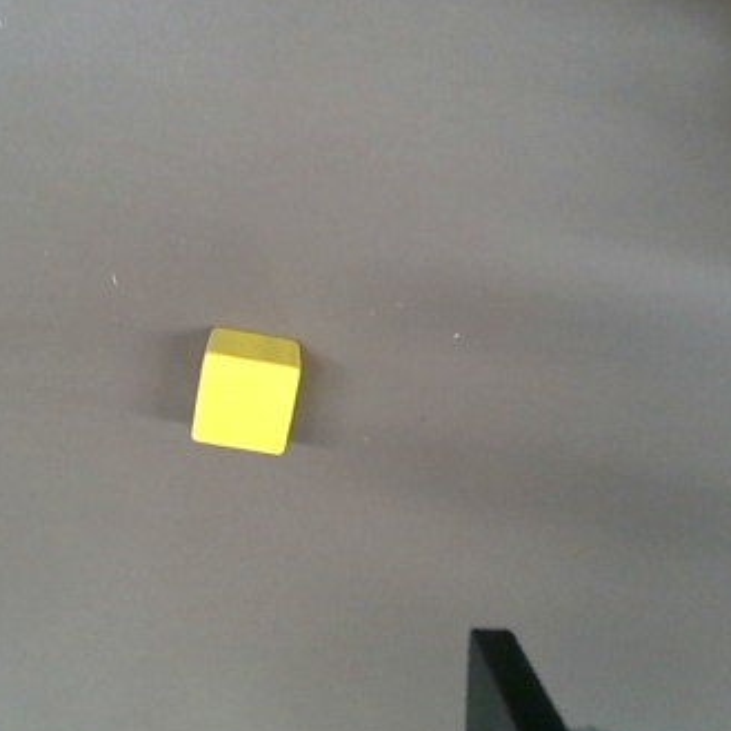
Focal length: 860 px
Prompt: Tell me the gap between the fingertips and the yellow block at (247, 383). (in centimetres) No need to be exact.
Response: approximately 28 centimeters

